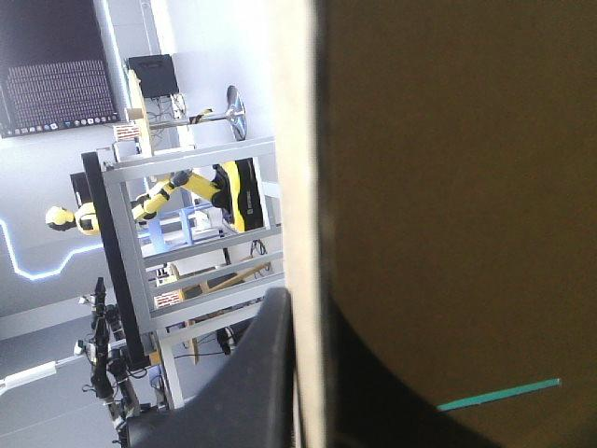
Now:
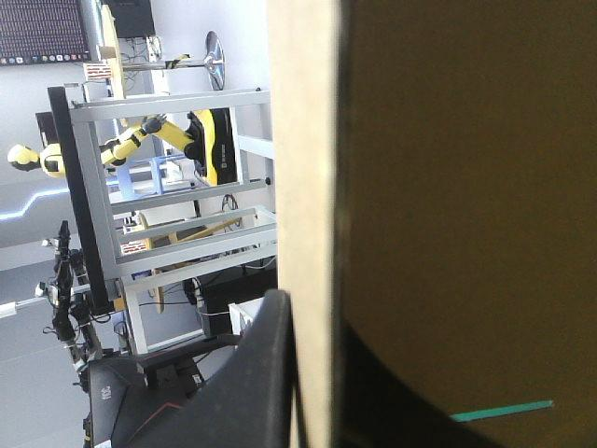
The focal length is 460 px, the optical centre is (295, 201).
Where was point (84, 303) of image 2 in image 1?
[121, 359]
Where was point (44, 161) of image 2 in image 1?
[79, 221]
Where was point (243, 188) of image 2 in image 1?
[270, 232]
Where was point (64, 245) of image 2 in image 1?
[100, 301]
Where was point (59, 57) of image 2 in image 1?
[90, 120]
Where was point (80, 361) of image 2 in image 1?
[119, 418]
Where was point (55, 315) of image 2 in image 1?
[93, 373]
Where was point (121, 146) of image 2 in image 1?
[151, 200]
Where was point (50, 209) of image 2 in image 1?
[86, 266]
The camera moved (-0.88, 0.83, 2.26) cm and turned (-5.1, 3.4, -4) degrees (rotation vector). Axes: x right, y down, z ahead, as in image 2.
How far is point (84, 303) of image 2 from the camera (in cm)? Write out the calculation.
Match in image 1: (121, 359)
Lens distortion: small
Corrected for the turn = (121, 359) rotated by (5.1, -3.4, 4) degrees = (85, 304)
Disparity in x = 85 − 84 = 1 px, too small to triangulate
Estimated depth ≈ 188.8 cm
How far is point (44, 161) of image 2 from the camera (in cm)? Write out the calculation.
Match in image 1: (79, 221)
Lens distortion: small
Corrected for the turn = (79, 221) rotated by (5.1, -3.4, 4) degrees = (45, 163)
Disparity in y = 163 − 161 = 2 px, too small to triangulate
Estimated depth ≈ 338.0 cm
